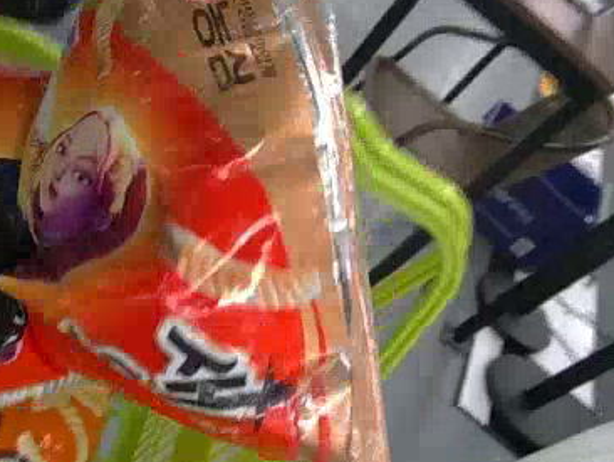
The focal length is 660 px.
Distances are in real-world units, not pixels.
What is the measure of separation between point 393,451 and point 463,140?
0.82 metres

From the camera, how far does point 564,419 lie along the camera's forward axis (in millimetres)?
2100

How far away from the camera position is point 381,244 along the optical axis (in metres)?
2.24

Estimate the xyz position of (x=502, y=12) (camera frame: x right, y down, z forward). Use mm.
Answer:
(296, -334, 1066)

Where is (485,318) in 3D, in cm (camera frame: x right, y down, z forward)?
(52.7, 26.3, 202.0)

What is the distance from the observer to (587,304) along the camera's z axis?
2.74 metres

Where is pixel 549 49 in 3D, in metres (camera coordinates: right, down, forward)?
(0.369, -0.277, 1.071)

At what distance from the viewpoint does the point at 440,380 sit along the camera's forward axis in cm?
195.5

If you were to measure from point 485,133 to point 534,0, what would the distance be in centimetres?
64.5

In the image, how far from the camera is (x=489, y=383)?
2.03 m

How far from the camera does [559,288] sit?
211.1 cm

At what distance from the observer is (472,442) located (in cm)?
187.8

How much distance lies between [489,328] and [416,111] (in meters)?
0.80

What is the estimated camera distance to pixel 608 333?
268.6cm

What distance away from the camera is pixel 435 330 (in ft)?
6.86
